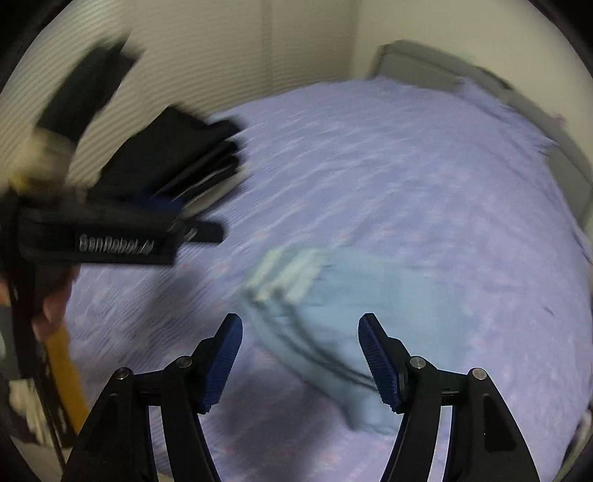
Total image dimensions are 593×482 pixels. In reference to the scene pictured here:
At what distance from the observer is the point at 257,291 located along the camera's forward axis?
329 millimetres

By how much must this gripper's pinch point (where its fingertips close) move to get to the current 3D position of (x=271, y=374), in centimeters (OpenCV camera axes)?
(-3.8, 12.0, 14.0)

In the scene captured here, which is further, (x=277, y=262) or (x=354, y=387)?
(x=277, y=262)

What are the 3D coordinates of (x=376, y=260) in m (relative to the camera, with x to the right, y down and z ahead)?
(0.123, 0.008, 0.353)

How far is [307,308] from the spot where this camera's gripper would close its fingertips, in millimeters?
190

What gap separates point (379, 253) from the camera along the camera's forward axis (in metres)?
0.359

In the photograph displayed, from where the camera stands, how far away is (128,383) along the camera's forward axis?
56 millimetres

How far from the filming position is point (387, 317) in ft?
1.000

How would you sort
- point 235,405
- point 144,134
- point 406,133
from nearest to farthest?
point 235,405, point 144,134, point 406,133

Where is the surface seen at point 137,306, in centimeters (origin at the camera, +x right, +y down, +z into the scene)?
(-27.6, 8.6, 31.0)

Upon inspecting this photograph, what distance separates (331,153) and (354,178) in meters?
0.105

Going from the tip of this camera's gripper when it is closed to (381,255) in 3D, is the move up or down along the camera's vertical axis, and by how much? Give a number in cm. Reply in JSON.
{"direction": "up", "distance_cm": 3.6}

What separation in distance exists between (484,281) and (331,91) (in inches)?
38.58

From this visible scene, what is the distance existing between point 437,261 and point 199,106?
4.753 feet

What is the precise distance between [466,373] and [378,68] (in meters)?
1.837

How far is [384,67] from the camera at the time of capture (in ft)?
3.754

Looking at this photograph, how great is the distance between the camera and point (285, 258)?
358 millimetres

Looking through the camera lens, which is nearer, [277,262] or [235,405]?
[235,405]

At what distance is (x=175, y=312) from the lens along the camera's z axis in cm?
31.0

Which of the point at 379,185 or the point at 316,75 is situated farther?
the point at 316,75

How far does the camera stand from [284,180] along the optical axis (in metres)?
0.460

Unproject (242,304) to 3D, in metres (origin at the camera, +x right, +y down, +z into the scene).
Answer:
(-0.082, 0.071, 0.319)

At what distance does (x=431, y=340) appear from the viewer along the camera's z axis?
0.930 feet

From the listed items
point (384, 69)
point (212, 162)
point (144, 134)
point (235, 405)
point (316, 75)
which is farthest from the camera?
point (316, 75)

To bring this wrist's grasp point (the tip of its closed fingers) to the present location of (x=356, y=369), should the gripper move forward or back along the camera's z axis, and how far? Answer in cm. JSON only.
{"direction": "forward", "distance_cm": 12.9}

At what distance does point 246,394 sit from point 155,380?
236mm

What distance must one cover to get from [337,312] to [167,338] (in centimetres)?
25.8
